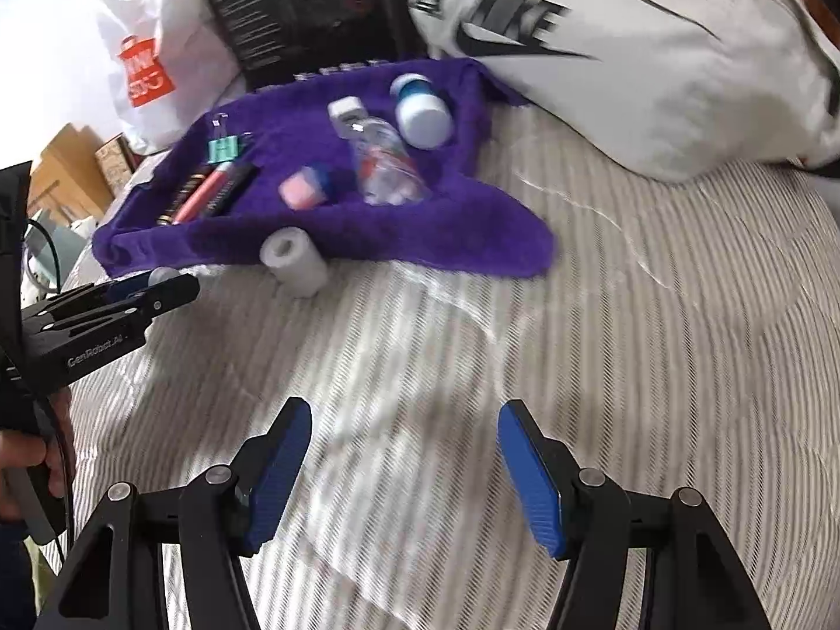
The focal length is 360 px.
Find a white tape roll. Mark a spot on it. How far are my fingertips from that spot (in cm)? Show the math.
Where the fingertips would meet: at (408, 411), depth ~ 12.9 cm
White tape roll: at (289, 254), depth ~ 19.3 cm
Forward = object depth - fingertip depth = 19.3 - 12.9 = 6.4 cm
Right of the fingertips ~ -6.7 cm
Down from the fingertips ~ -7.0 cm
Distance = sqrt(forward**2 + right**2 + down**2) = sqrt(6.4**2 + (-6.7)**2 + (-7.0)**2) = 11.6 cm
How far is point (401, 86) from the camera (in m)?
0.25
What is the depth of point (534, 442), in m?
0.09
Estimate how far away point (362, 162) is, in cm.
20.7
